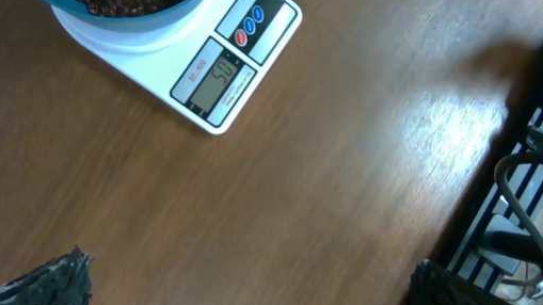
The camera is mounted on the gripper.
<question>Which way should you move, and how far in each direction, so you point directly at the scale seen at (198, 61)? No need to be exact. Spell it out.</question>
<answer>five centimetres left; one centimetre up</answer>
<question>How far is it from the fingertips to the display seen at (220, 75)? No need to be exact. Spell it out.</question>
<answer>twenty-five centimetres</answer>
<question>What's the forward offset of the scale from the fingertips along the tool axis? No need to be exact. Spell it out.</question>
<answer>twenty-five centimetres</answer>
